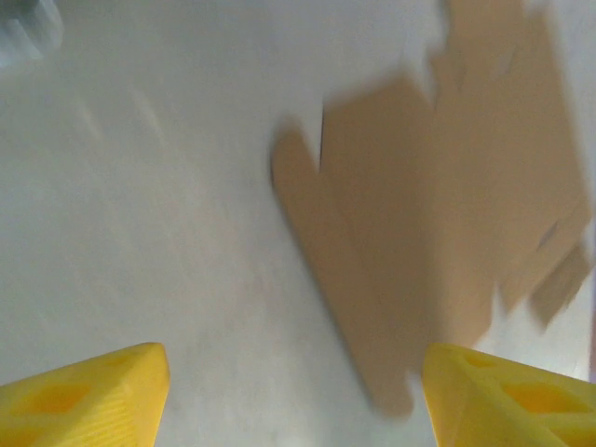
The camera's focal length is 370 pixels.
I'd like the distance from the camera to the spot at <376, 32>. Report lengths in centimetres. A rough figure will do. 29 centimetres.
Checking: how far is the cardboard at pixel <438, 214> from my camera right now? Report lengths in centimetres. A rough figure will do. 33 centimetres.
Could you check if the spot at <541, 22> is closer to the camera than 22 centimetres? No.
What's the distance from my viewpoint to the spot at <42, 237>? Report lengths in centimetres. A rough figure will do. 18 centimetres.
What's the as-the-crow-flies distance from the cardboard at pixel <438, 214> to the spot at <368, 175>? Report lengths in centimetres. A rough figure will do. 9 centimetres.
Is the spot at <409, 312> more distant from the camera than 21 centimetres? Yes.
